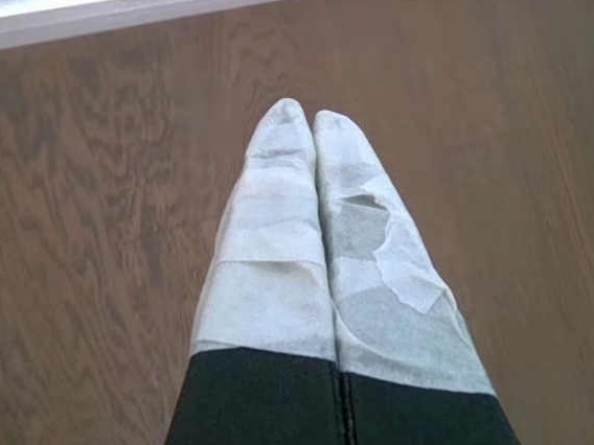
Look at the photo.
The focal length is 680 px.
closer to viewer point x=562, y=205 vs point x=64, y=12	Point x=64, y=12.
